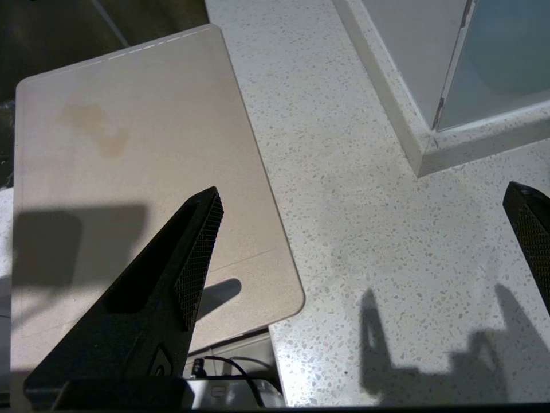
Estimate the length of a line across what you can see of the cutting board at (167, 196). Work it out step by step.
Physical span ≈ 25.3 cm
Opposite edges: (12, 243), (264, 168)
Span in pixels = √((264 − 12)² + (243 − 168)²) = 263 px
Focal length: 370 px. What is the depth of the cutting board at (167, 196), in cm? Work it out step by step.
Depth = focal length × physical span ÷ span in pixels = 370 × 25.3 ÷ 263 = 35.6 cm
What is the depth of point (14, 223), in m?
0.36
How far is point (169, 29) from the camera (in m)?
0.70
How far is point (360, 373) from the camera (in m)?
0.29
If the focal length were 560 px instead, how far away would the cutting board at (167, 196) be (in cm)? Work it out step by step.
Depth = focal length × physical span ÷ span in pixels = 560 × 25.3 ÷ 263 = 53.9 cm
